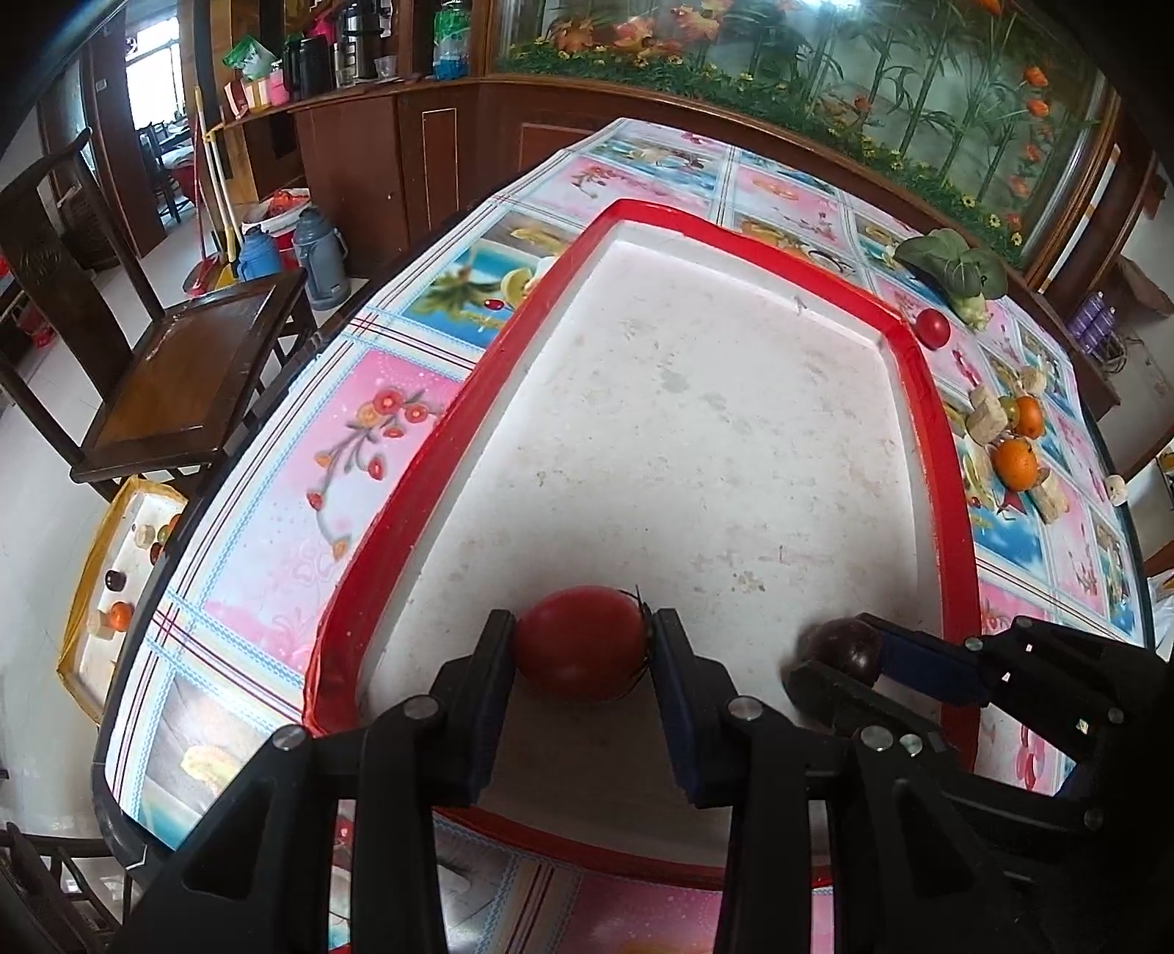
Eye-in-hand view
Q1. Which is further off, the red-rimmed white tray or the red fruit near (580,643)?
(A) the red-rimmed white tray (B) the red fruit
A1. A

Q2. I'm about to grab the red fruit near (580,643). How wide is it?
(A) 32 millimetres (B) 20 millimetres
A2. A

